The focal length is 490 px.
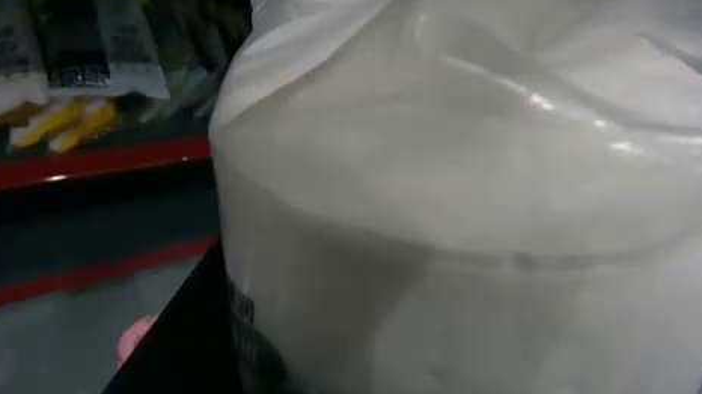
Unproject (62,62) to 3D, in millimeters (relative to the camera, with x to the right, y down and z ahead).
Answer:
(-393, -186, 714)

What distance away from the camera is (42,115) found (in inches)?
28.41

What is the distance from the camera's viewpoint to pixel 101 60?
0.727 m

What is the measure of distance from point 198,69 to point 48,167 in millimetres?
263

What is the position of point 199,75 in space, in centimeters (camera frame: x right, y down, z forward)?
(-24.7, -20.0, 83.9)

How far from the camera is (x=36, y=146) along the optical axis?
750 millimetres

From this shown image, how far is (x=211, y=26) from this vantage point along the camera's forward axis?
2.956 feet

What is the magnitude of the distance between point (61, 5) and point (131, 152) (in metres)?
0.230

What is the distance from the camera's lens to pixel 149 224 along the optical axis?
3.828 ft

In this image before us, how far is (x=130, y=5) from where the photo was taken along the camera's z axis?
793 millimetres

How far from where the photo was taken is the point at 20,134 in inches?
28.91

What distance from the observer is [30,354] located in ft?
3.505

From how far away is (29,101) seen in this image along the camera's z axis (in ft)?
2.299

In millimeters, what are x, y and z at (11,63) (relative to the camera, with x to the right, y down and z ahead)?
(-451, -179, 702)

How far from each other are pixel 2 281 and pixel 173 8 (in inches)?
25.08
